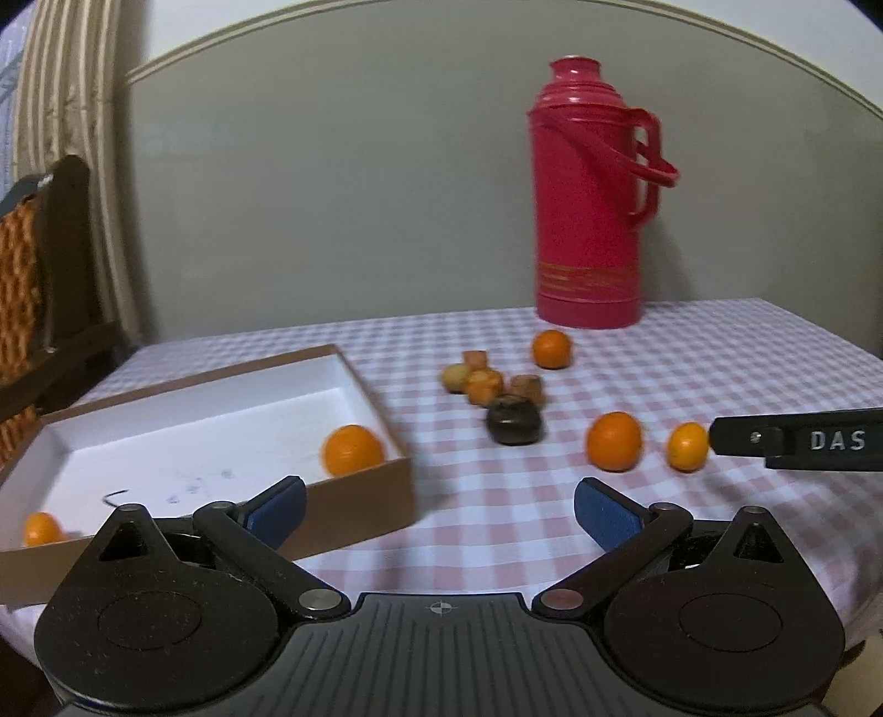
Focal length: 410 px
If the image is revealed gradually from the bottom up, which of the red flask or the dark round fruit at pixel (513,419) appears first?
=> the dark round fruit
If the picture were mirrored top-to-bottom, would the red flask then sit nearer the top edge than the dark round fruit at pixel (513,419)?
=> no
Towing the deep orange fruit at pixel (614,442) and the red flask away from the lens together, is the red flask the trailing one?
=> no
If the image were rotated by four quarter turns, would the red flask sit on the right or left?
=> right
